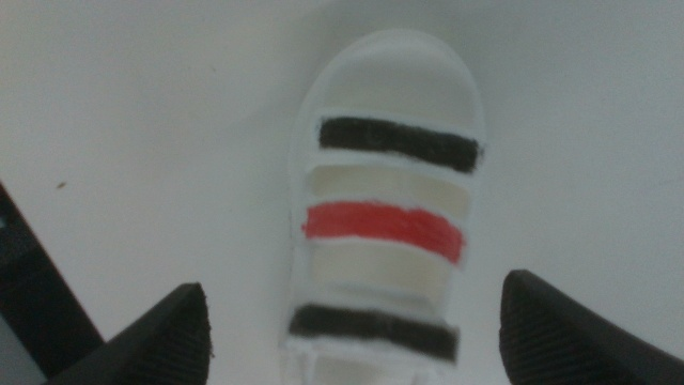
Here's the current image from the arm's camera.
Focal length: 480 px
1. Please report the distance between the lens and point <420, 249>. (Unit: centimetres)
It's 10.4 cm away.
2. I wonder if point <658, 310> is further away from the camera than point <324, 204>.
Yes.
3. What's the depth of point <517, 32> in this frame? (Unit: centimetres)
13.7 cm, roughly.
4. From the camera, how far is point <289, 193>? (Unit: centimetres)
Point <289, 193> sits about 15.0 cm away.
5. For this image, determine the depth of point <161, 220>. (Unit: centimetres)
It's about 15.5 cm away.
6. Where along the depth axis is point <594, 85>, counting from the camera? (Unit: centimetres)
I'd estimate 13.9 cm.
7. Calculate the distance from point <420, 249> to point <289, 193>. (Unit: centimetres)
It's about 5.8 cm.
